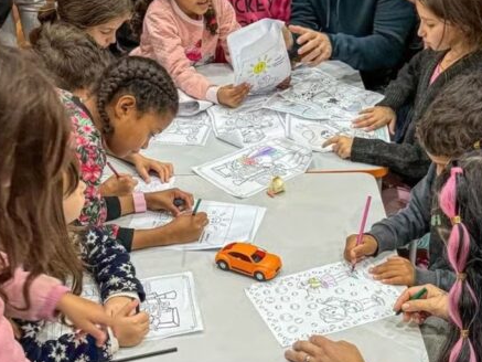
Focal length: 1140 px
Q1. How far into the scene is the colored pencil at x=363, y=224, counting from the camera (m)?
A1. It's roughly 2.22 meters from the lens.

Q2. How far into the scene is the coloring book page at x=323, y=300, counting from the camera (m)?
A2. It's roughly 2.03 meters from the lens.

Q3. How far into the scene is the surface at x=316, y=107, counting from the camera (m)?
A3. It's roughly 2.70 meters from the lens.

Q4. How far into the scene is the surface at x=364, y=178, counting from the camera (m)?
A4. It's roughly 2.42 meters from the lens.

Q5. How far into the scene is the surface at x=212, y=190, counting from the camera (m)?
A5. It's roughly 2.37 meters from the lens.

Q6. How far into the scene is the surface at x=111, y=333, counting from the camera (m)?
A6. It's roughly 1.92 meters from the lens.

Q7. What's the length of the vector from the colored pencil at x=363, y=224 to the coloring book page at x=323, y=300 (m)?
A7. The distance is about 0.25 meters.

